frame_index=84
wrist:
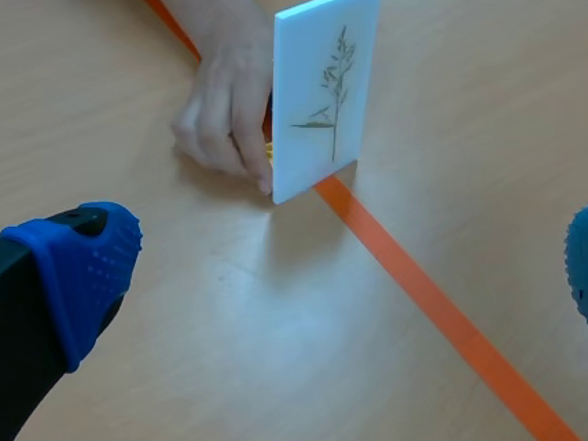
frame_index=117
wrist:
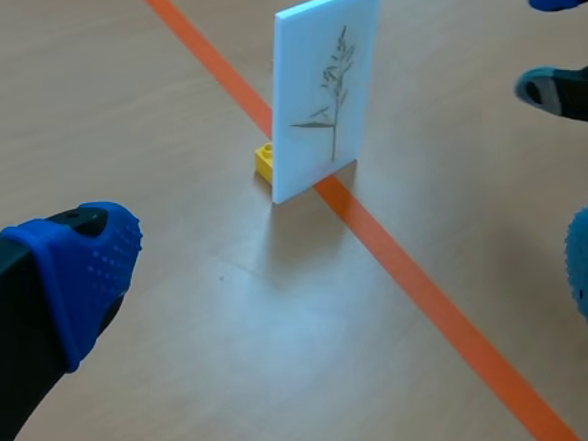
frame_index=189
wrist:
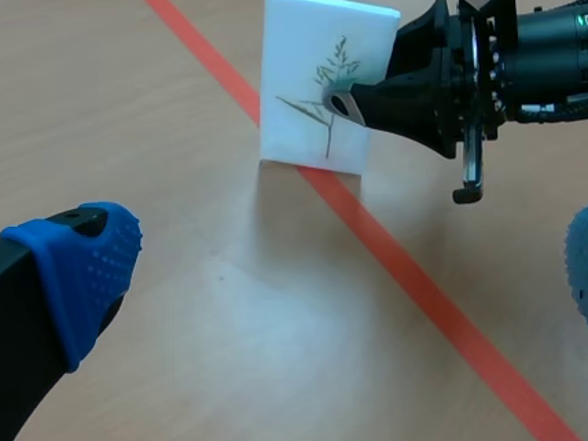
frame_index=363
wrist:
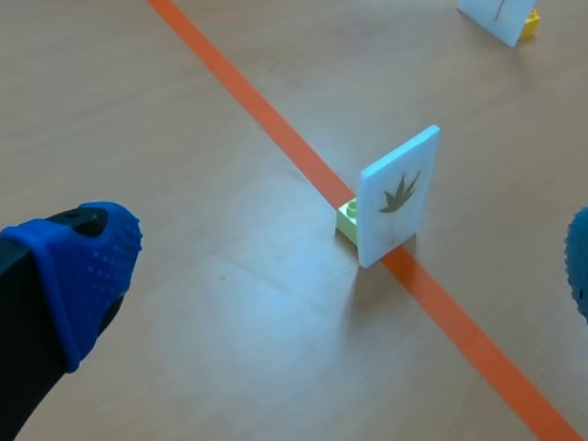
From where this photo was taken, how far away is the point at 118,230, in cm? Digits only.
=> 10.6
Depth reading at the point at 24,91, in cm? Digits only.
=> 43.4
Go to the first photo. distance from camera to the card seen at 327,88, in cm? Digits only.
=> 33.1
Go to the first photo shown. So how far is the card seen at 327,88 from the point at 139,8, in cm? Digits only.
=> 27.0
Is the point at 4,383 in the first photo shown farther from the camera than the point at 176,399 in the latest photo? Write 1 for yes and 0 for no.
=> 0
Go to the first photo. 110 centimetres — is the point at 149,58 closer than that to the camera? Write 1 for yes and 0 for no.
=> 1
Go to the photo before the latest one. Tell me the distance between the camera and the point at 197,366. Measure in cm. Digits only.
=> 31.0
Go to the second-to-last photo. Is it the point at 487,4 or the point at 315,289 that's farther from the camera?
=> point at 315,289
